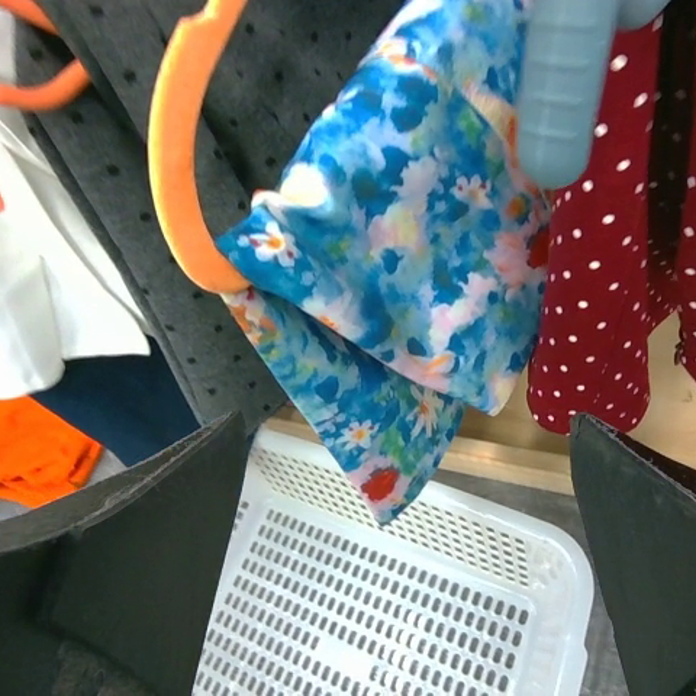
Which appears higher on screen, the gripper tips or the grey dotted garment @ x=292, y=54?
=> The grey dotted garment @ x=292, y=54.
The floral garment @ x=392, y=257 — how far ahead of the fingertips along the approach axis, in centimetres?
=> Approx. 8.9 cm.
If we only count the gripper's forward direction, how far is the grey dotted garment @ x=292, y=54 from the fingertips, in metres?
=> Approx. 0.181 m.
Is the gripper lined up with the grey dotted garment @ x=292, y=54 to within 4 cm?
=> No.
